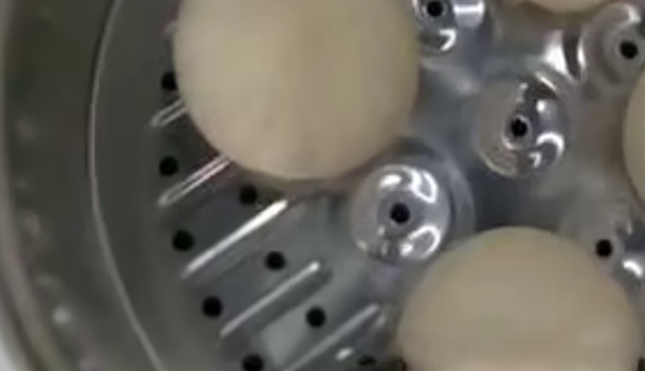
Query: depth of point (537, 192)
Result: 25.1 centimetres.
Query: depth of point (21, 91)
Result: 21.4 centimetres.
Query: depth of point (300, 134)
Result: 23.3 centimetres.
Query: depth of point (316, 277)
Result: 25.4 centimetres.
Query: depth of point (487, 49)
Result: 25.8 centimetres.
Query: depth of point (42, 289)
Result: 19.8 centimetres.
